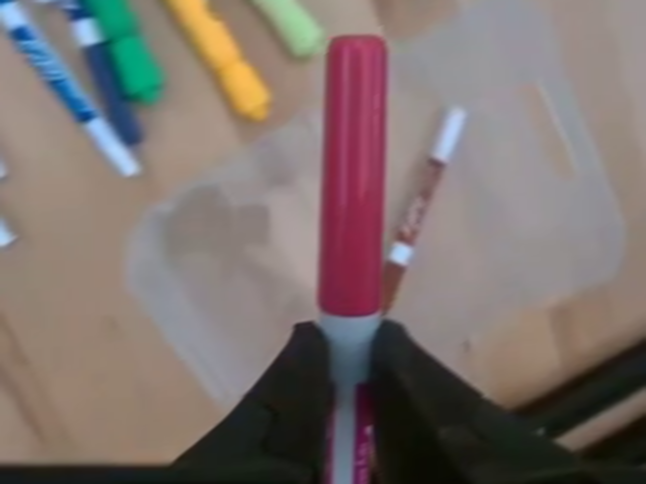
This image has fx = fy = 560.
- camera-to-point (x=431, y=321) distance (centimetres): 33.3
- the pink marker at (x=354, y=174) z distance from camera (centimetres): 9.6
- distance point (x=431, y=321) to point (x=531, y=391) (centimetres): 9.1
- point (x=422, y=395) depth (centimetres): 7.4
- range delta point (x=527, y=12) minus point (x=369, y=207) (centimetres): 21.2
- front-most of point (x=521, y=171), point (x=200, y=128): point (x=200, y=128)
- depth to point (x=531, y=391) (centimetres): 36.1
